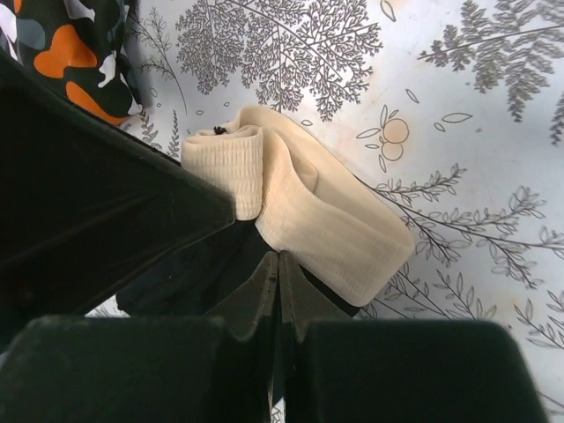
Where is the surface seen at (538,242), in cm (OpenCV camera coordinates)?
(8.6, 0.9, 11.6)

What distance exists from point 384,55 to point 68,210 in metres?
0.12

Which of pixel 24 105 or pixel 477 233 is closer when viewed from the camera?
pixel 24 105

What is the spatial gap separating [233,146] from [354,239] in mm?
57

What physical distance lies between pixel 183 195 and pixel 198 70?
0.334ft

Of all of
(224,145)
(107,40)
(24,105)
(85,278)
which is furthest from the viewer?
(107,40)

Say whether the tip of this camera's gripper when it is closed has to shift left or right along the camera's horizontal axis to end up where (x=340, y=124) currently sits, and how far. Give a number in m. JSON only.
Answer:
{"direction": "right", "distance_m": 0.026}

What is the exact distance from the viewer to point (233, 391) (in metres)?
0.05

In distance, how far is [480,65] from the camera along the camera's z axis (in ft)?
0.38

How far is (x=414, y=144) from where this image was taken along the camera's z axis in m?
0.13

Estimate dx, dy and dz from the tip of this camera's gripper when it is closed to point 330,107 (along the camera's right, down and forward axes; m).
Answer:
(0.022, -0.066, 0.000)

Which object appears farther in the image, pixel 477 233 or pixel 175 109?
pixel 175 109

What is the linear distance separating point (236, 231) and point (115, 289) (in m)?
0.07

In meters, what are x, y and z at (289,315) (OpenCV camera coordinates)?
(0.002, 0.023, 0.081)

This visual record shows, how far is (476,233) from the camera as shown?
126 millimetres

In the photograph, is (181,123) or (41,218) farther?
(181,123)

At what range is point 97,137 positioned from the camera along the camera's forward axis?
0.301 ft

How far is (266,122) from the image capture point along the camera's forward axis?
0.16m

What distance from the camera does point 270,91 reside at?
166 millimetres

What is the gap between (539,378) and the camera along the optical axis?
0.12m

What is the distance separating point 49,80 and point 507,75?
237 millimetres

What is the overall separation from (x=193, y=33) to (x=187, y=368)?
19.6 cm

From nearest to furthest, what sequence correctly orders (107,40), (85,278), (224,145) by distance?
1. (85,278)
2. (224,145)
3. (107,40)

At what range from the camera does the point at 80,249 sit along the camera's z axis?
98mm

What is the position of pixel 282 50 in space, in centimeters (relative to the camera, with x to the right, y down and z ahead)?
(0.0, -7.5, 15.8)

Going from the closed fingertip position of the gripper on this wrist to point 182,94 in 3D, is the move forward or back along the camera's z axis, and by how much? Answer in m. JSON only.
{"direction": "forward", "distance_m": 0.052}

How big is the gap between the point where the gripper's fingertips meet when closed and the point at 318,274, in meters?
0.02
